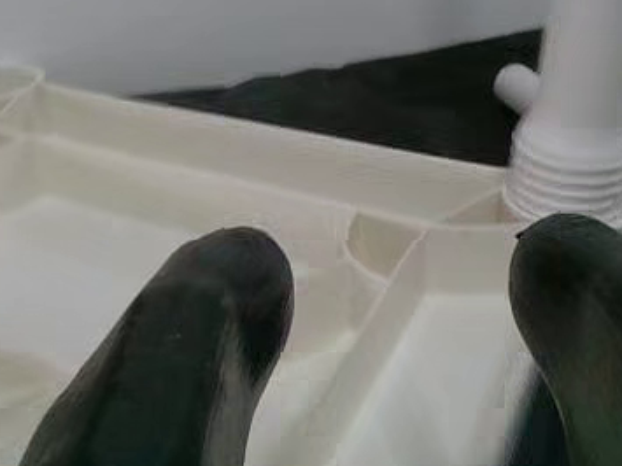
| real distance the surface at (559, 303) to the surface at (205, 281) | 4.1 centimeters. |
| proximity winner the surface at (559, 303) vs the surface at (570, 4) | The surface at (559, 303). |
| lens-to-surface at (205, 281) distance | 7.8 centimeters. |
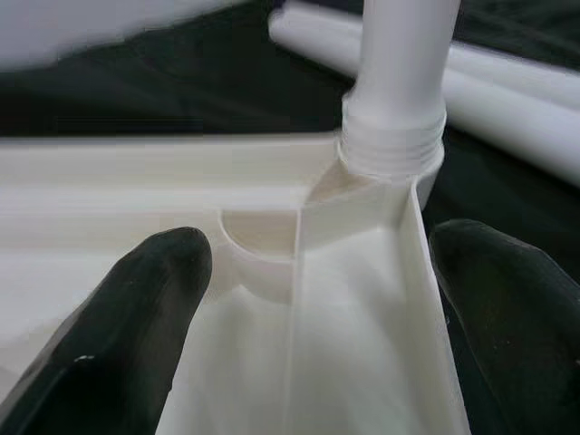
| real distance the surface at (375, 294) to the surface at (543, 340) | 8.5 centimeters. |
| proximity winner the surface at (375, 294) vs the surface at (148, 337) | The surface at (148, 337). |
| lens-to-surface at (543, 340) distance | 6.2 centimeters. |
